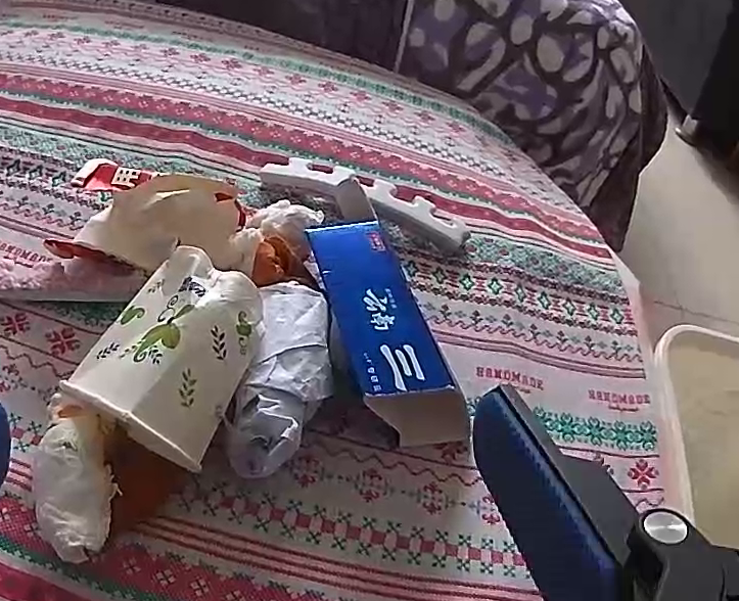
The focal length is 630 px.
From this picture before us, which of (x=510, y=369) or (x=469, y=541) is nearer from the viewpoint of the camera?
(x=469, y=541)

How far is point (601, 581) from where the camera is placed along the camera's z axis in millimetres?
75

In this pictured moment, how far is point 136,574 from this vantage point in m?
0.223

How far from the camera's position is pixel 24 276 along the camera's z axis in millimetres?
291

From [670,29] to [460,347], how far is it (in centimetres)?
139.1

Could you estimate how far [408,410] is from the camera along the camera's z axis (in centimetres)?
27.5

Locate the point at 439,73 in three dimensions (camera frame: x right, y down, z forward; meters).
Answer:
(0.077, -0.227, 0.612)

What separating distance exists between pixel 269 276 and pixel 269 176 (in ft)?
0.407

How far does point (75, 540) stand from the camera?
0.195 meters

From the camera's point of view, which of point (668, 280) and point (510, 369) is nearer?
point (510, 369)

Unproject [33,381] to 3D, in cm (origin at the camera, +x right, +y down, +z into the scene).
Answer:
(-15.7, 4.2, 26.7)

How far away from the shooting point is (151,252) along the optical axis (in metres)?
0.308

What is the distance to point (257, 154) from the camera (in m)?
0.424

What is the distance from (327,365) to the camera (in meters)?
0.274

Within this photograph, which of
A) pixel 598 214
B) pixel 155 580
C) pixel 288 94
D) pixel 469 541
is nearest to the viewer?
pixel 155 580

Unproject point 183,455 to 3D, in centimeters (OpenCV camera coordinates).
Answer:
(-6.7, 5.9, 22.2)

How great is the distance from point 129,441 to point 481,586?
0.533 feet

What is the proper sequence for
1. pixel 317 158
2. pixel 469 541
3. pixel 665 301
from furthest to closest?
1. pixel 665 301
2. pixel 317 158
3. pixel 469 541

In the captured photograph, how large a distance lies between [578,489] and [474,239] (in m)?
0.336

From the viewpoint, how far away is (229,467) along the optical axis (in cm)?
26.8

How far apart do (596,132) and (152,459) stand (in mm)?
546

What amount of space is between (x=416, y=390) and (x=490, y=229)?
0.190m

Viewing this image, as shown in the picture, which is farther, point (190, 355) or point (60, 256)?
point (60, 256)
